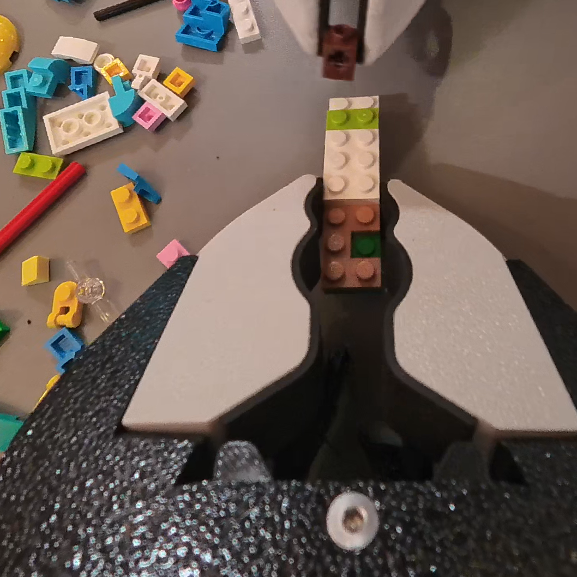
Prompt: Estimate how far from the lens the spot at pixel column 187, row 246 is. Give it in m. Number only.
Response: 0.15

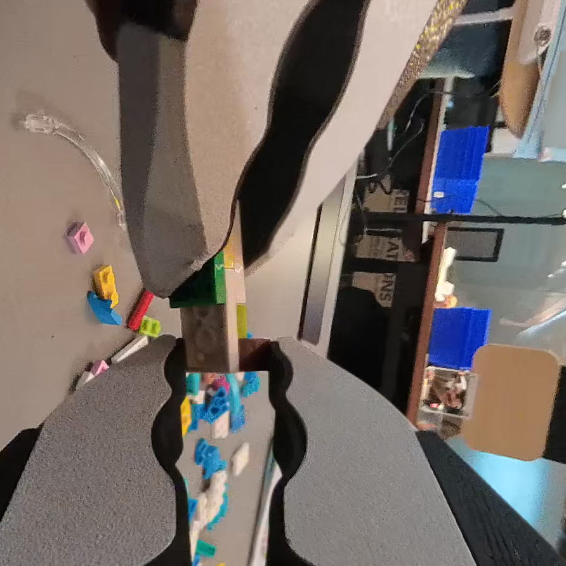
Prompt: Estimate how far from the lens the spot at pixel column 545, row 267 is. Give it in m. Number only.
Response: 3.83

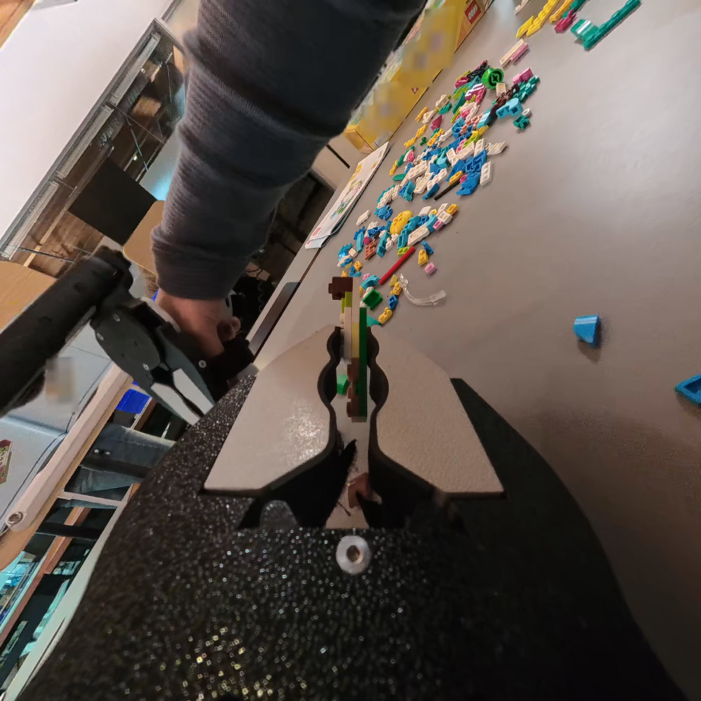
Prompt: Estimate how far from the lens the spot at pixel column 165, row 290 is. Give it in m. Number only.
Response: 0.23

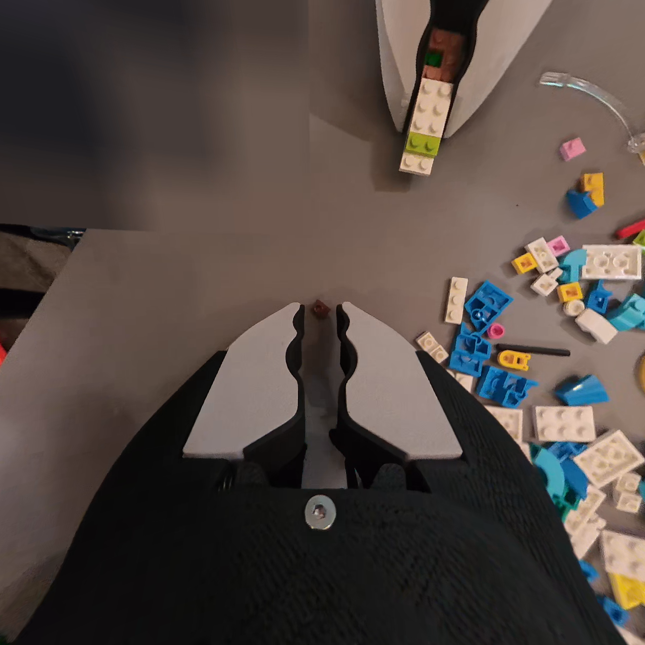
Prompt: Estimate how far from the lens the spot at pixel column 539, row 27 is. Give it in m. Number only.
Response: 0.15

